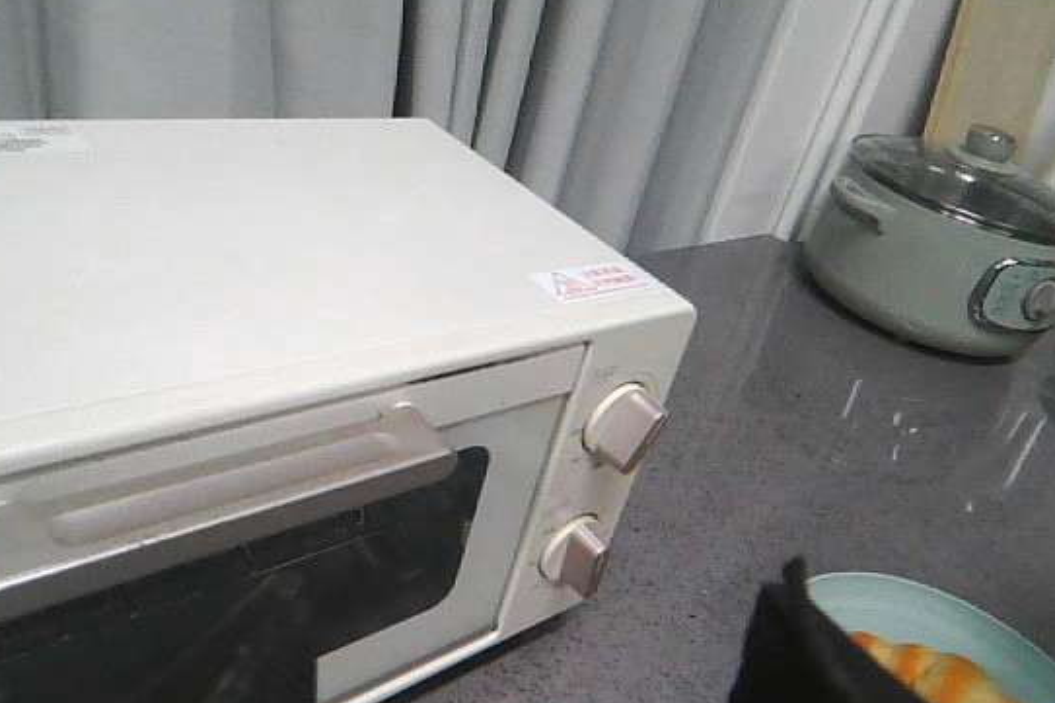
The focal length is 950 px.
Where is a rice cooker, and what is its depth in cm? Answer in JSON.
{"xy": [952, 248], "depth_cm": 85.2}
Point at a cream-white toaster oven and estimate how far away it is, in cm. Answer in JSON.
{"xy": [220, 349], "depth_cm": 29.4}
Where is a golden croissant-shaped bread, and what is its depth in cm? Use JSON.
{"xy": [948, 680], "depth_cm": 47.2}
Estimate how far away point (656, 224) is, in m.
1.005
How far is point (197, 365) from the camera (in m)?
0.284
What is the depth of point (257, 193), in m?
0.395
